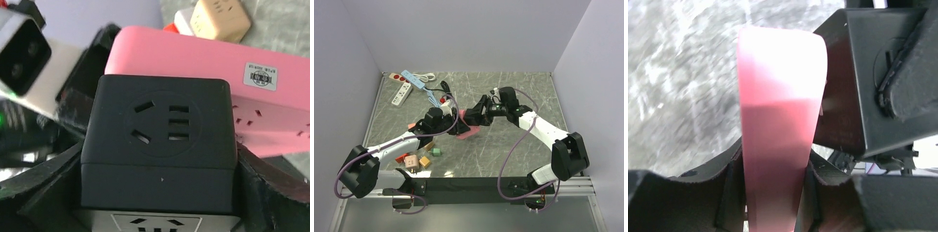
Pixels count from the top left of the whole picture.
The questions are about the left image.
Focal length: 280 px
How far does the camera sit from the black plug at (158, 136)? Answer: 10.6 centimeters
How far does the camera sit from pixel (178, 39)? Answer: 14.2 centimeters
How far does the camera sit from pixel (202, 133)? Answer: 10.6 centimeters
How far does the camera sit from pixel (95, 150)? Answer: 10.3 centimeters
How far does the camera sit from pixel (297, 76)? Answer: 13.6 centimeters
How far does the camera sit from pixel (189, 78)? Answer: 12.0 centimeters
